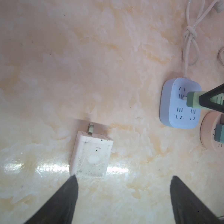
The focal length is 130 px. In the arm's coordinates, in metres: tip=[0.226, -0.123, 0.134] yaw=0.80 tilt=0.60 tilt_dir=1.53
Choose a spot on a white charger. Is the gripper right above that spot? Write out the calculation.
White charger: pixel (92, 153)
Going straight down, the gripper lands at: (90, 144)
Offset right in the picture ≈ 0.002 m
Offset up in the picture ≈ -0.012 m
Picture right, in the arm's axes = (cos(yaw), sin(yaw)) = (cos(0.80), sin(0.80)) = (0.697, 0.717)
Picture up, in the arm's axes = (-sin(yaw), cos(yaw)) = (-0.717, 0.697)
Move = offset right * picture right + offset up * picture up = 0.002 * (0.697, 0.717) + (-0.012) * (-0.717, 0.697) = (0.010, -0.007) m
Target = tip + move = (0.226, -0.123) + (0.010, -0.007) = (0.236, -0.130) m
Distance to move = sqrt(0.010^2 + (-0.007)^2) = 0.012 m
Lined up (within 0.02 m)? 0.012 < 0.02, so yes
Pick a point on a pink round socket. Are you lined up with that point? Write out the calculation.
Pink round socket: pixel (207, 126)
Going straight down, the gripper lands at: (90, 144)
Offset right in the picture ≈ 0.304 m
Offset up in the picture ≈ -0.002 m
Picture right, in the arm's axes = (cos(yaw), sin(yaw)) = (cos(0.80), sin(0.80)) = (0.697, 0.717)
Picture up, in the arm's axes = (-sin(yaw), cos(yaw)) = (-0.717, 0.697)
Move = offset right * picture right + offset up * picture up = 0.304 * (0.697, 0.717) + (-0.002) * (-0.717, 0.697) = (0.213, 0.217) m
Target = tip + move = (0.226, -0.123) + (0.213, 0.217) = (0.439, 0.094) m
Distance to move = sqrt(0.213^2 + 0.217^2) = 0.304 m
Lined up (within 0.02 m)? 0.304 >= 0.02, so no
